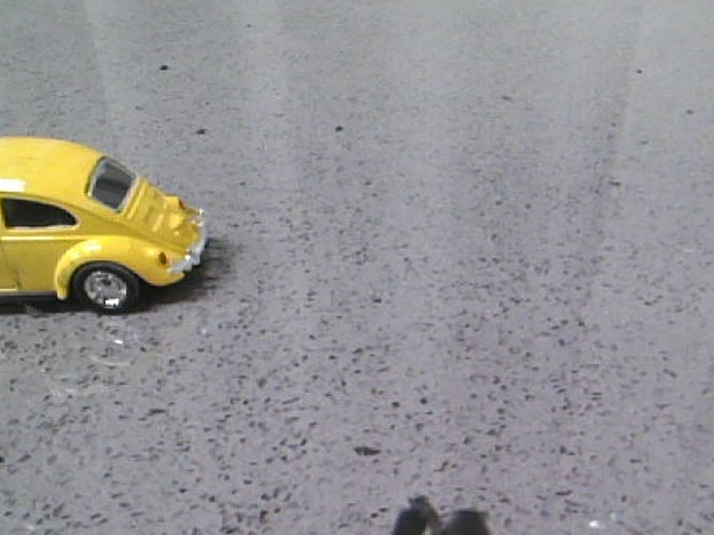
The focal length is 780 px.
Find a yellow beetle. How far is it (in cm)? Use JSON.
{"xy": [24, 214], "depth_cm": 22.2}
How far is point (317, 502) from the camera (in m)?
0.179
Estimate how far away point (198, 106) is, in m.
0.375
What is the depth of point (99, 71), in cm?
41.1
